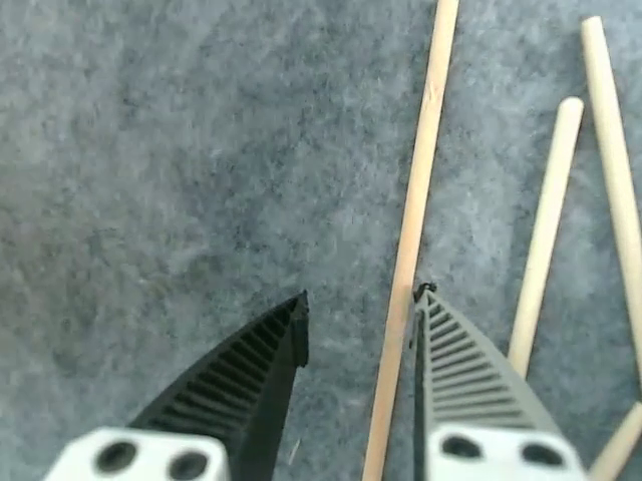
point column 353, row 182 depth: 13.3 cm.
camera depth of point column 416, row 175: 13.0 cm.
point column 551, row 379 depth value: 13.1 cm.
depth at point column 480, row 20: 12.7 cm.
point column 118, row 361 camera range: 14.4 cm.
point column 416, row 175 distance from point column 490, row 107: 2.8 cm.
point column 582, row 265 distance from viewpoint: 12.8 cm.
point column 490, row 107 camera depth: 12.8 cm.
